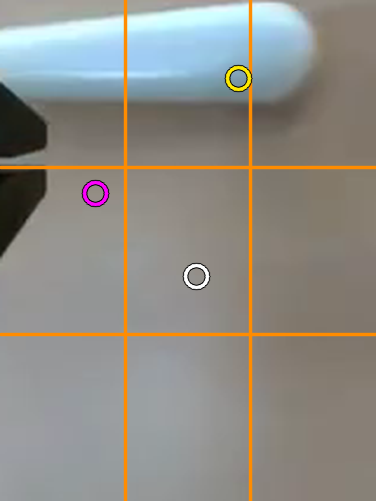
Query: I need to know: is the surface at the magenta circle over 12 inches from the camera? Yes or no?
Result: No.
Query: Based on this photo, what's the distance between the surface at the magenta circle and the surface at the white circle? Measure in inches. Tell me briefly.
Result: Best guess: 1.0 inches.
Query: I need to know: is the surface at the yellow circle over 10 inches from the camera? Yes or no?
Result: No.
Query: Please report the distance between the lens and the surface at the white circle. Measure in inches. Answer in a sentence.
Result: The camera is 5.4 inches from the surface at the white circle.
